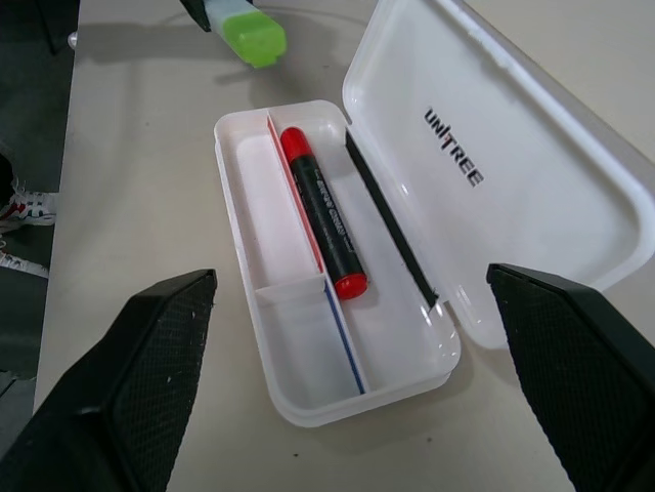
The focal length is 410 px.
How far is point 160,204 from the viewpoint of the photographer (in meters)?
0.25

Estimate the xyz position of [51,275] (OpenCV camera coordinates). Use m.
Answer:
(-0.150, 0.016, 0.221)

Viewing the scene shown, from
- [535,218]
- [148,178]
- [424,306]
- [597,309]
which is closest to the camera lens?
[597,309]

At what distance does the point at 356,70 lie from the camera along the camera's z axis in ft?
0.87

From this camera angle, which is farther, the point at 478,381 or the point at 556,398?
the point at 478,381

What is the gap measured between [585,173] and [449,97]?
0.267ft

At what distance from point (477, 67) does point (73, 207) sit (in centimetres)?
24.0

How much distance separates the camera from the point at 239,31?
0.764ft

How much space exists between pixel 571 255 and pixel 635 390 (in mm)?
93

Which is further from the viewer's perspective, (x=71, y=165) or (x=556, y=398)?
(x=71, y=165)

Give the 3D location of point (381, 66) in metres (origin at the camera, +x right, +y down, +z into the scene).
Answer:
(0.036, -0.111, 0.248)

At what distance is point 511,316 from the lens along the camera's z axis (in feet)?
0.31

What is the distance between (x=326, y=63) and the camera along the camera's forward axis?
34.6 centimetres

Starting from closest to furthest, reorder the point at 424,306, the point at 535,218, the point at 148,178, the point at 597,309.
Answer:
the point at 597,309 → the point at 535,218 → the point at 424,306 → the point at 148,178

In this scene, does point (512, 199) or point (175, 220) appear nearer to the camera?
point (512, 199)

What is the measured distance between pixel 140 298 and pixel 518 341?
8.0cm

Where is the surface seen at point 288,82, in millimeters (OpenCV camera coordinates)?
(-28, -134, 330)

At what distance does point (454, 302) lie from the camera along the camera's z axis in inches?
7.74

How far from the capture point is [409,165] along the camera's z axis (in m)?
0.23

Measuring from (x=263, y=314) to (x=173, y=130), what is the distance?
16.2 cm

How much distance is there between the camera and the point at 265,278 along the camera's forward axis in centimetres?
22.3

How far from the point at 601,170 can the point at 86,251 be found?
249 millimetres

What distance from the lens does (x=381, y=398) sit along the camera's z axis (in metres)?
0.18
